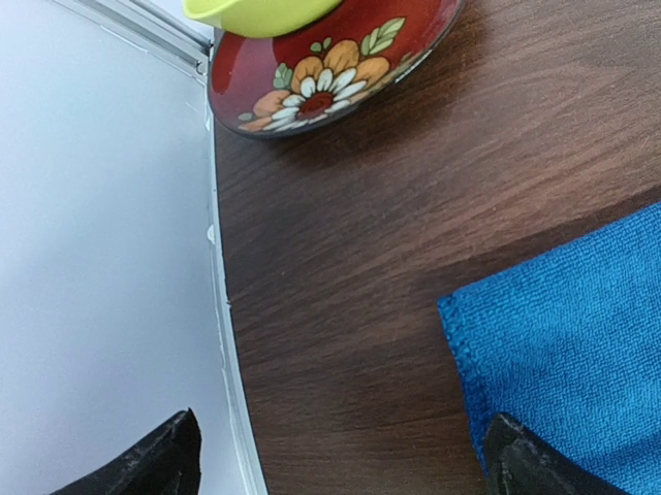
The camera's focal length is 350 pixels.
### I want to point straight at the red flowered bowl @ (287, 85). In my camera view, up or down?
up

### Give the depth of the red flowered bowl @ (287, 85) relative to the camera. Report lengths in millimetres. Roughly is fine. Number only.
159

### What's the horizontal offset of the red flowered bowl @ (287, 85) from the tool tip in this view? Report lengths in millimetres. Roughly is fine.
left: 28

